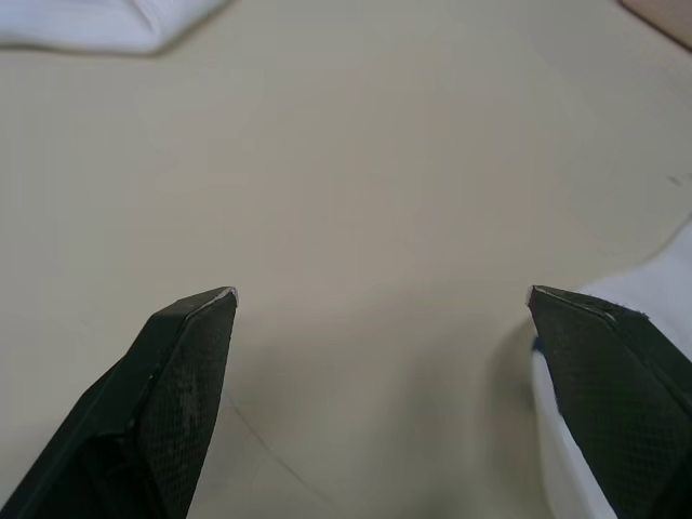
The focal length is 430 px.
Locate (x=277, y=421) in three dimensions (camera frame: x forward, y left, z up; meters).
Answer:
(0.113, 0.018, -0.043)

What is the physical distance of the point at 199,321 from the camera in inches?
3.06

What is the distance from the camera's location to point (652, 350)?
2.60 inches

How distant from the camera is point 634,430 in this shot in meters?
0.065

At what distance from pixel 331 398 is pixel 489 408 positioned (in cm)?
4.7

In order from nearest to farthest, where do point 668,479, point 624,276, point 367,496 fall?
point 668,479 < point 367,496 < point 624,276

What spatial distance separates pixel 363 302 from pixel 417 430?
0.042 meters

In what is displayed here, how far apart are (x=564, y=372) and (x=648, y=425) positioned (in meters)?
0.022

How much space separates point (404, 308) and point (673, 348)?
8.1 centimetres

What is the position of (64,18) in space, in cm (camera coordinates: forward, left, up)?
(18.6, 12.4, 10.5)

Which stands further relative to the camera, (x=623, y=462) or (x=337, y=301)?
(x=337, y=301)

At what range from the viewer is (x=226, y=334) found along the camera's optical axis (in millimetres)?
92

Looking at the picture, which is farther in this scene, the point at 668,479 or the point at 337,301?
the point at 337,301

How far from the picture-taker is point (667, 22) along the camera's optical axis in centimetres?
35.8

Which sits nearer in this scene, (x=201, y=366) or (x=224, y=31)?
(x=201, y=366)

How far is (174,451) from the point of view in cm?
6.5

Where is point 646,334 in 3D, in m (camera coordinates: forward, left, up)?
(0.070, -0.049, -0.013)

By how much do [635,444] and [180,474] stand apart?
0.230 ft

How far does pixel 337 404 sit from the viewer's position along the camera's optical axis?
12.0 cm

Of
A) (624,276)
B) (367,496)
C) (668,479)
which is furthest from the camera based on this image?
(624,276)

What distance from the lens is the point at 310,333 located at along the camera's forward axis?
0.128m

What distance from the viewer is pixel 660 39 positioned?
333mm
